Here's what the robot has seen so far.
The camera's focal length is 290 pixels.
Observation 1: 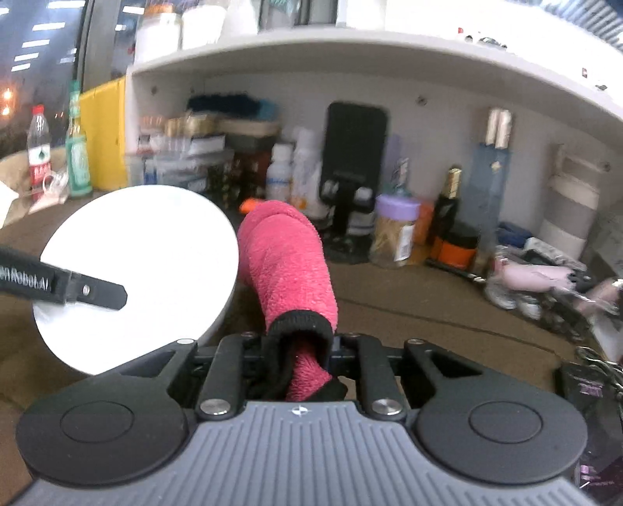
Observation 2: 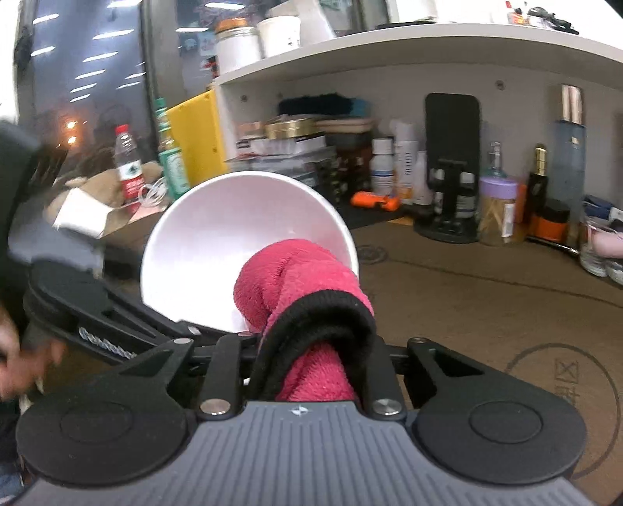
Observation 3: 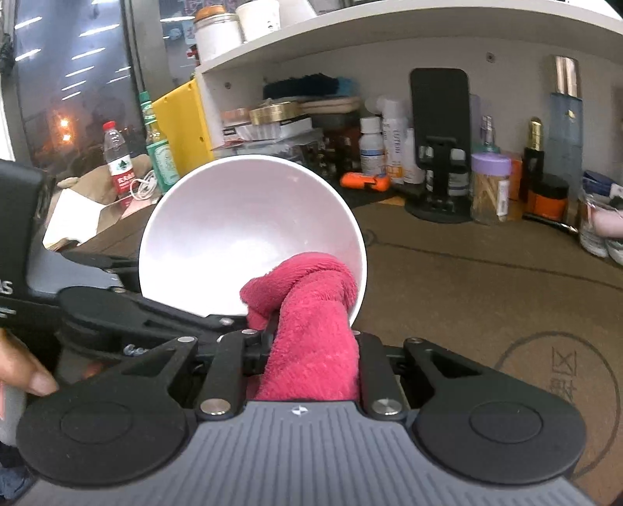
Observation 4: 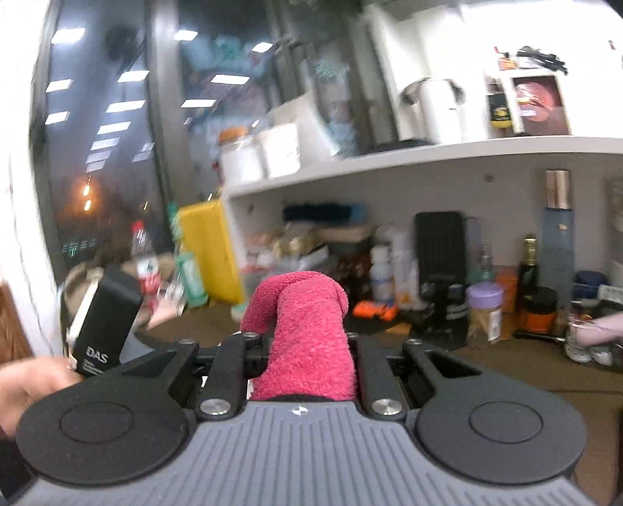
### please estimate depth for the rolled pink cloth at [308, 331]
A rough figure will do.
That's 4 in.

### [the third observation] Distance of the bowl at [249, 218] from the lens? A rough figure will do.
About 8 in.

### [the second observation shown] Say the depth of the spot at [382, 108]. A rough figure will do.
Somewhere near 17 in.

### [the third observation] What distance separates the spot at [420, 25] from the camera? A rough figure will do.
That's 10 in.

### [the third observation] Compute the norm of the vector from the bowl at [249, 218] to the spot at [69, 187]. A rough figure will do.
I get 26 in.

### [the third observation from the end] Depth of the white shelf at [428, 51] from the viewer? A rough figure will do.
It's roughly 11 in from the lens.

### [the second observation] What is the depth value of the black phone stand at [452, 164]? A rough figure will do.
The depth is 11 in.

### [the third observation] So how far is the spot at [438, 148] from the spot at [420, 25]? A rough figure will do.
Close to 6 in.

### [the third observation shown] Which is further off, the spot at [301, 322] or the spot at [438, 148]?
That would be the spot at [438, 148].

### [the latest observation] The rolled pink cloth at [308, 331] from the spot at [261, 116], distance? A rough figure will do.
Somewhere around 59 in.

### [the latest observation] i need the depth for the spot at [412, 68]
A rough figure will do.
I'd say 91 in.

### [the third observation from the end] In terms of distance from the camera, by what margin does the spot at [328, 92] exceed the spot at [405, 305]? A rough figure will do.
by 11 in

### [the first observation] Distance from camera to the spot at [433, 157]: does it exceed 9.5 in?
Yes

